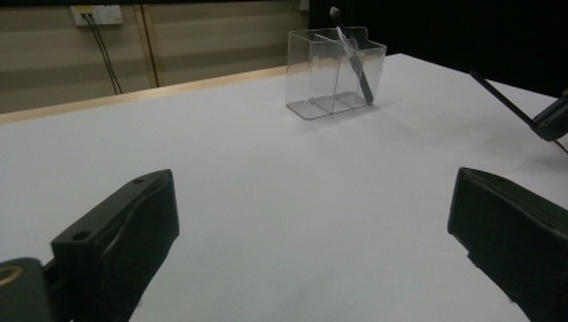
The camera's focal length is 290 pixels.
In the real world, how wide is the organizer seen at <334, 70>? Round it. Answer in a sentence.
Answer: Side to side, the width of the organizer seen at <334, 70> is about 0.13 metres.
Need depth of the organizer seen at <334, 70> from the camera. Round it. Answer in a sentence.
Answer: The distance from the camera to the organizer seen at <334, 70> comes out to 0.36 metres.
